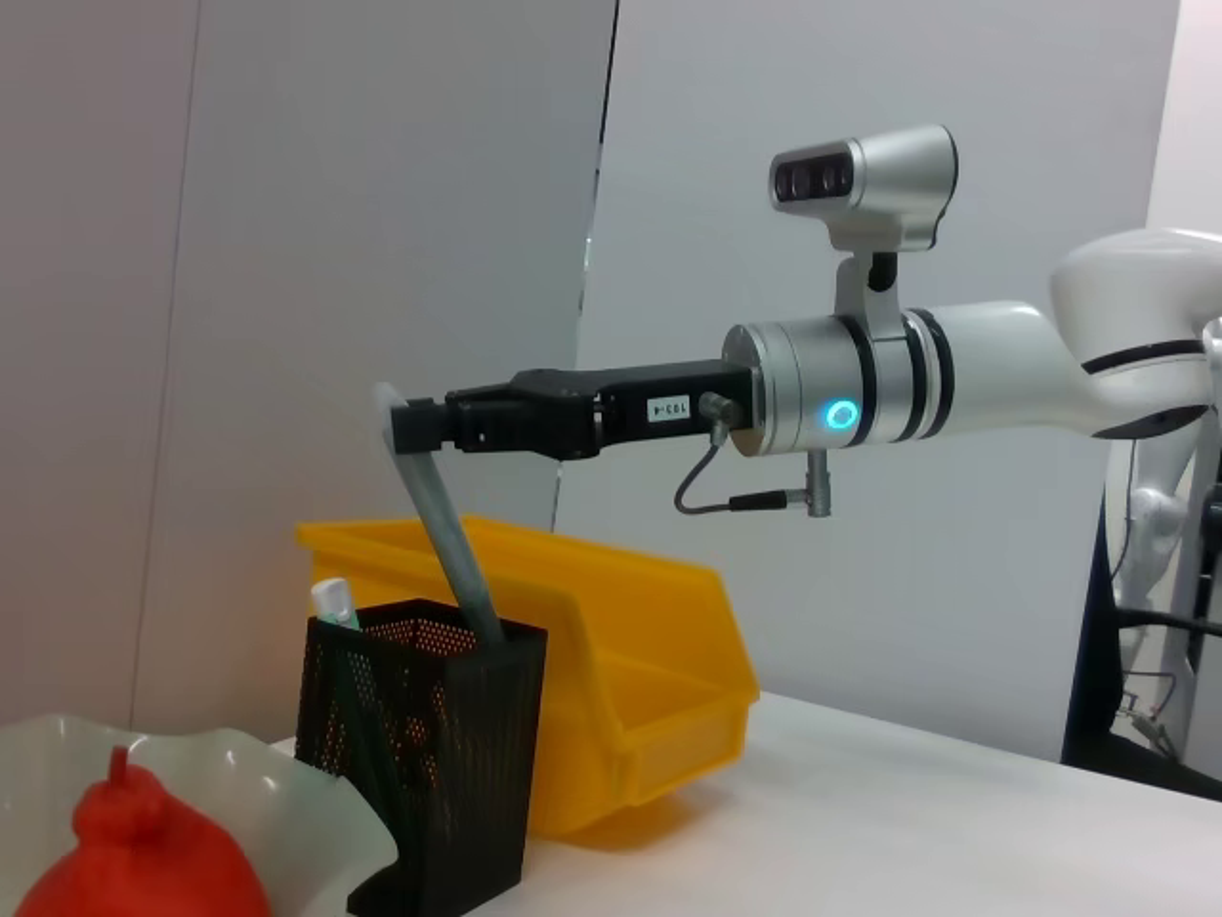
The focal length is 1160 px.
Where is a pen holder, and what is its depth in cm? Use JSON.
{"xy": [413, 711], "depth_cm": 43.7}
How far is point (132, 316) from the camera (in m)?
0.551
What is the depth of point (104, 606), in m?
0.564
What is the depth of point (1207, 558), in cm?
224.2
